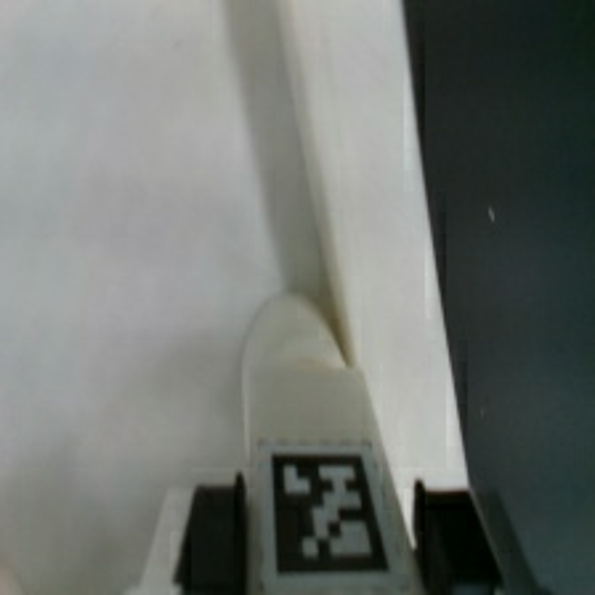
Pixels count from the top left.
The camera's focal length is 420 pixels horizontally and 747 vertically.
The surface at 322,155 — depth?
10.9 centimetres
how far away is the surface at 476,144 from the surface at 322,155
6.7 centimetres
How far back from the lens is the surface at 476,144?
14.6 centimetres
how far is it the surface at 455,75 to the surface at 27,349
14.5 centimetres
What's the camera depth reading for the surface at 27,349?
12.9 centimetres
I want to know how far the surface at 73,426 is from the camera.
13.6 centimetres
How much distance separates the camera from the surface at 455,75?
14.1 centimetres
